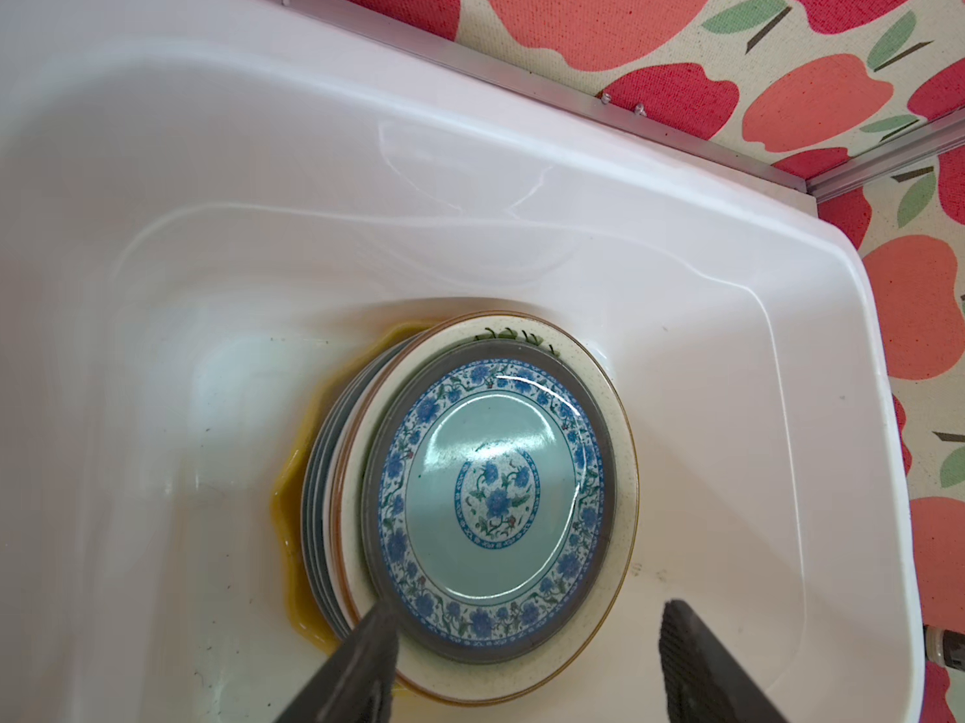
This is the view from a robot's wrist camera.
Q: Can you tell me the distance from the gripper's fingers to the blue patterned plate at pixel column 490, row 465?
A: I estimate 5.6 inches.
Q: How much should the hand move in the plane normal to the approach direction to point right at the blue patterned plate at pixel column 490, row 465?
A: The gripper should go 0.9 inches to the left and 2.4 inches down.
